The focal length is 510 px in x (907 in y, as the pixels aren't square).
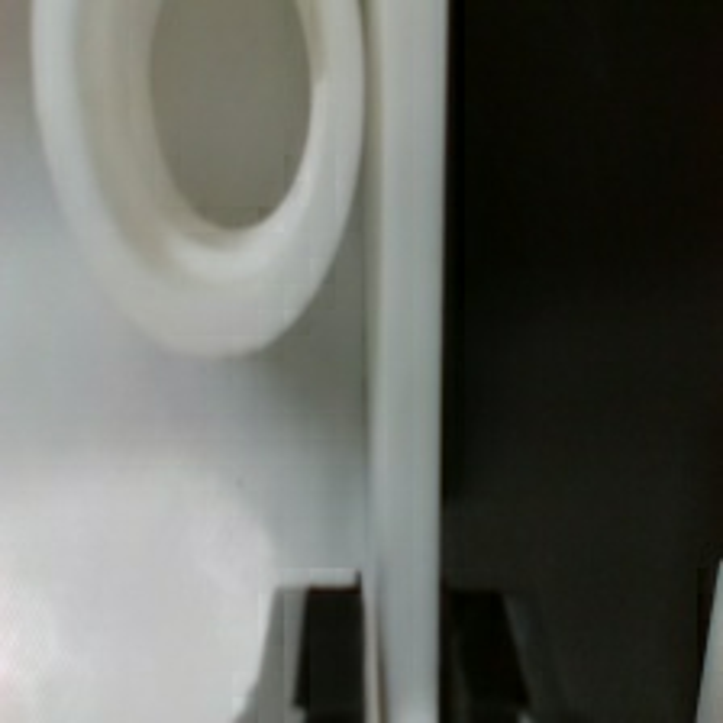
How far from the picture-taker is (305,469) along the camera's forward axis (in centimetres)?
10.6

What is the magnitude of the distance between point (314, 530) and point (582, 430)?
0.055 m

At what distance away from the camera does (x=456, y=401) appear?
0.310ft

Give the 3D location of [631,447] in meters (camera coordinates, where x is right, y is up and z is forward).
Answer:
(0.052, -0.010, 0.101)

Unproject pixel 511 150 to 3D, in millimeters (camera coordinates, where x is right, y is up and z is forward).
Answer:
(25, 20, 88)

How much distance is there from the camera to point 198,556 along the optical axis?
0.107 m

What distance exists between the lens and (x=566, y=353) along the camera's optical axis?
96 mm

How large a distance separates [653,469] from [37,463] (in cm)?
12.2

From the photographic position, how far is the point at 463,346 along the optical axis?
93 mm

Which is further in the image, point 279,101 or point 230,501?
point 230,501

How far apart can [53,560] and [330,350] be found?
62 millimetres

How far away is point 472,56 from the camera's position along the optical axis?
85 millimetres

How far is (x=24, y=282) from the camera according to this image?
95mm

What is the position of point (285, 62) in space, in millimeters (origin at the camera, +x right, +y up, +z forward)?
(-13, 26, 79)

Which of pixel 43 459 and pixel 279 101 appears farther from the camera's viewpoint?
pixel 43 459

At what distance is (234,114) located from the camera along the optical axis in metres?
0.081

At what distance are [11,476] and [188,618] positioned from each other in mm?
38

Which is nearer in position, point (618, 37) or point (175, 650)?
point (618, 37)

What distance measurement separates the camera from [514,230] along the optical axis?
0.297 ft
